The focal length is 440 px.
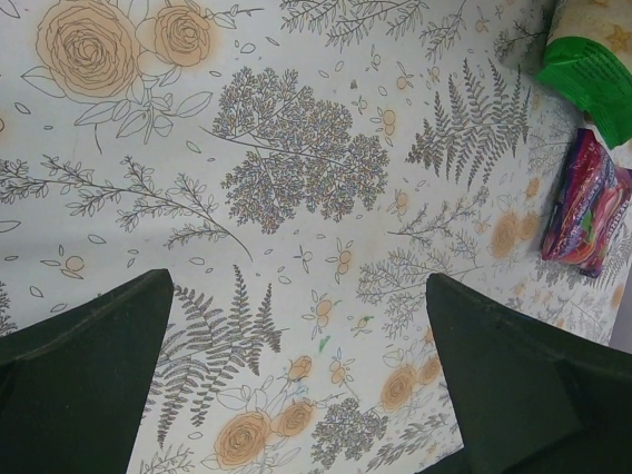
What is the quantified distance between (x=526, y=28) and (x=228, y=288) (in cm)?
31.3

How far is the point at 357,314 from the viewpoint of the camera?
1.034 ft

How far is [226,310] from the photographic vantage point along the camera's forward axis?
247 mm

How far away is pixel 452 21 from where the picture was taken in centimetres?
29.8

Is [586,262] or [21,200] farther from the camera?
[586,262]

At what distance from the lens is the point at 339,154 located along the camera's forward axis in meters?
0.268

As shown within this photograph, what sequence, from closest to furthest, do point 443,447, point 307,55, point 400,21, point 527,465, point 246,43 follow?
point 527,465 < point 246,43 < point 307,55 < point 400,21 < point 443,447

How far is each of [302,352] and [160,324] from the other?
16.6 centimetres

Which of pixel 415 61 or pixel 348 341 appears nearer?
pixel 415 61

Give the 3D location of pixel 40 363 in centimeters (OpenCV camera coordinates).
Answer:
(-4.8, 2.2, 7.4)

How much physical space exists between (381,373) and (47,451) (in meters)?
0.299

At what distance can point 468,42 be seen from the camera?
313mm

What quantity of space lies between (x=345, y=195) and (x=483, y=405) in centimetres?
18.8

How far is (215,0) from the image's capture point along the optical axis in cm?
20.0

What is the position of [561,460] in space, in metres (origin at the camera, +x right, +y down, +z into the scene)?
(0.042, 0.038, 0.075)

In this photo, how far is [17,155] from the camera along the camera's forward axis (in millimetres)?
169

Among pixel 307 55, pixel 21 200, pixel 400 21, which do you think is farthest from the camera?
pixel 400 21

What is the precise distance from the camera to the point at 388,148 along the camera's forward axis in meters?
0.292

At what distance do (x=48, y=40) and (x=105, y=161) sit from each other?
5.2 cm

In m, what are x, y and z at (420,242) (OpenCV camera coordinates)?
(0.079, 0.004, 0.337)

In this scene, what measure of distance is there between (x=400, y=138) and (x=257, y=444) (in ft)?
0.739

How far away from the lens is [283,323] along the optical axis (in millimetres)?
275

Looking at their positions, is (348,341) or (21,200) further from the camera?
(348,341)
